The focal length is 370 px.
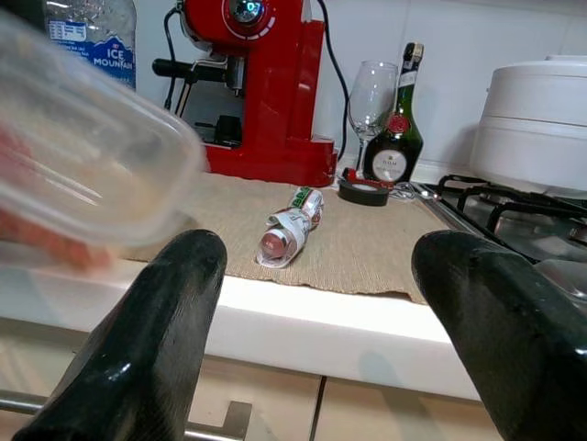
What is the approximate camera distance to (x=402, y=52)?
683 millimetres

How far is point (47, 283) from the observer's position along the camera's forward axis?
21.8 centimetres

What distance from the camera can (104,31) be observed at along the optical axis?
0.931 ft

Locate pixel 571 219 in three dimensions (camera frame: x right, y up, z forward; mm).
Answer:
(340, -4, 446)

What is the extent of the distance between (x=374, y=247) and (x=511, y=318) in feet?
0.881

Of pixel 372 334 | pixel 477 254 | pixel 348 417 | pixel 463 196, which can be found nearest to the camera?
pixel 477 254

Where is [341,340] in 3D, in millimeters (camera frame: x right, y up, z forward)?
(29, -72, 214)

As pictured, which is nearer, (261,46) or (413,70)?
(261,46)

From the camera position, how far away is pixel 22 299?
221 mm

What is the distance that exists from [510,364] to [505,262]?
0.062 ft

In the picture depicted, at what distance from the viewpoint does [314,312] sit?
0.718 feet

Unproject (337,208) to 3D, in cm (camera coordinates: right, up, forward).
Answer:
(5.7, 0.9, 46.5)

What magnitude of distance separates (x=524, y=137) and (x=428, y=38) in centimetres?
27.8

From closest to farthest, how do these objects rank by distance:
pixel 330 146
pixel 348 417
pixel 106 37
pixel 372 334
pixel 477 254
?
1. pixel 477 254
2. pixel 372 334
3. pixel 348 417
4. pixel 106 37
5. pixel 330 146

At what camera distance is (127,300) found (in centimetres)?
6.7

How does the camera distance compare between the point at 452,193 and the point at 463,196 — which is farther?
the point at 452,193

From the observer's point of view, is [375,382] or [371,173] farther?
[371,173]

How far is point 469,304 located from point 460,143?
28.40 inches

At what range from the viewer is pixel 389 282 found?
262mm

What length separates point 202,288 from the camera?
0.269ft

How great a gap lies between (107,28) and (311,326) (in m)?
0.268

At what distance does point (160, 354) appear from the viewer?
59 millimetres

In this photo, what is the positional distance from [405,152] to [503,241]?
0.279m
